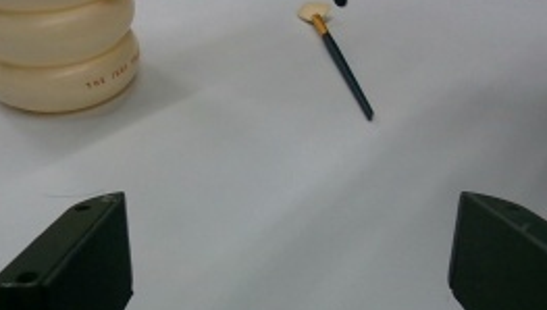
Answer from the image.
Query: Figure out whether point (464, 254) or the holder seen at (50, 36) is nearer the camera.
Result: point (464, 254)
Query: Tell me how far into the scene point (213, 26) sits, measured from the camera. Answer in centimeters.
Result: 38.3 cm
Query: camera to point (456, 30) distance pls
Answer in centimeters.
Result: 42.5 cm
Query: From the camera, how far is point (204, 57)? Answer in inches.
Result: 13.5 in
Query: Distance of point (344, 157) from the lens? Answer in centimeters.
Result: 27.5 cm
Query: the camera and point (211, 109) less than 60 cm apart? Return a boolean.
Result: true
